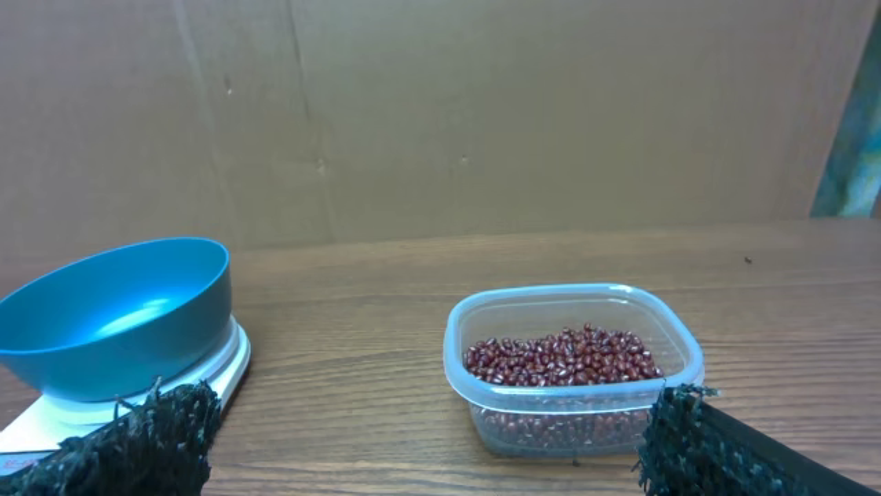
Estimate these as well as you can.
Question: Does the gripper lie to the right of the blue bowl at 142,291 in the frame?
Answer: Yes

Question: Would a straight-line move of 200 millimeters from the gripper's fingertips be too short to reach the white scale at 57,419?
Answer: Yes

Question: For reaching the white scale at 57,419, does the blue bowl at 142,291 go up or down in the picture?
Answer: down

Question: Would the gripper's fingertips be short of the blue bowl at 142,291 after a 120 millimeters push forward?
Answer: Yes

